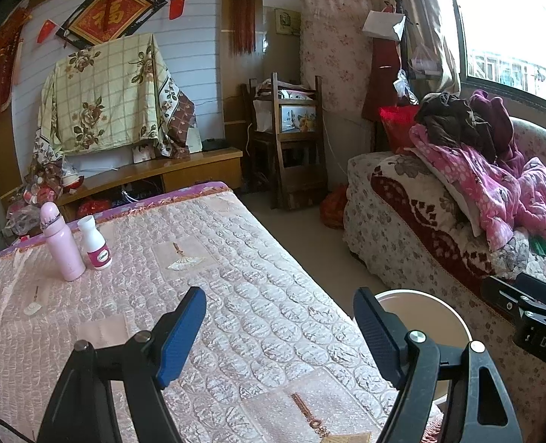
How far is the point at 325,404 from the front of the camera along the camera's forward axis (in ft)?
0.587

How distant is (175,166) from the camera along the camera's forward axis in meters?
1.330

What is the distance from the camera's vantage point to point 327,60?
134.3 centimetres

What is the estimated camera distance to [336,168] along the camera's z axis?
159.0 centimetres

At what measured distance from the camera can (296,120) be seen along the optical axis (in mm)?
1409

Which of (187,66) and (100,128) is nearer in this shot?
(100,128)

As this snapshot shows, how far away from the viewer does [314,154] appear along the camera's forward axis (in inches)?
61.94

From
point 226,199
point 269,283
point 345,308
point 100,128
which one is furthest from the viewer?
point 100,128

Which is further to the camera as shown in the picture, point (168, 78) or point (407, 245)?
point (168, 78)

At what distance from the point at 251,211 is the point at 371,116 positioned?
1.080 m

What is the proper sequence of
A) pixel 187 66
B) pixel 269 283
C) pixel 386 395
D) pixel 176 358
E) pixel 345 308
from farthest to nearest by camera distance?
pixel 187 66 → pixel 345 308 → pixel 269 283 → pixel 386 395 → pixel 176 358

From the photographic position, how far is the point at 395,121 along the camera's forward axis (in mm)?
852

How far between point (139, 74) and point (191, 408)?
1662 millimetres

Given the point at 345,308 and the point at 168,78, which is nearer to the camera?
the point at 345,308

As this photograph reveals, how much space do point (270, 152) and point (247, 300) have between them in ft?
4.081

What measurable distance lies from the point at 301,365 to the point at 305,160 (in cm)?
149.4

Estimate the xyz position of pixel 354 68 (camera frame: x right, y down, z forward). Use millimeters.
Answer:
(568, -1101, 1311)

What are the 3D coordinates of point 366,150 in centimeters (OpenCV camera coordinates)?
(68.5, -53.0, 155.8)

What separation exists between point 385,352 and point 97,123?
5.645 feet

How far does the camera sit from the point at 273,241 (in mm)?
460

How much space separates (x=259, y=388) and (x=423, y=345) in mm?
208

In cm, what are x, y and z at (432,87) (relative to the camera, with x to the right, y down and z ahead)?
(106.2, -91.8, 108.5)

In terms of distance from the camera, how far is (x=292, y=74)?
66.74 inches
